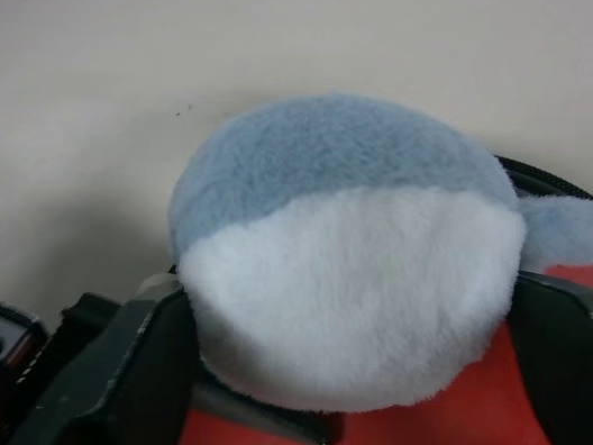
[request] distance from camera to the point at <144, 133>, in cm? Answer in JSON.
[reply] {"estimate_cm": 23.3}
[request] Looking at this photo, what's the depth of the point at <271, 256>, in cm? Answer in JSON.
[reply] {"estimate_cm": 7.8}
[request] Where along the depth axis is the point at <409, 374>, counting from the camera, in cm? Answer in JSON.
[reply] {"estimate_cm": 8.2}
[request] Could you tell me how far apart the point at <148, 353> and the point at <271, 256> really are, in cm? Answer in JSON.
[reply] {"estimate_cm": 2.5}
[request] How distant is the point at <475, 323> from the point at <180, 275>, in cm? Answer in JSON.
[reply] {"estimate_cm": 5.7}
[request] Please determine how far apart the point at <470, 317> and the point at <409, 374> are. Answer in cm. Answer in JSON.
[reply] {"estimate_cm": 1.6}
[request] From the camera, how far is the point at <470, 317>, in cm? Answer in JSON.
[reply] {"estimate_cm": 8.3}
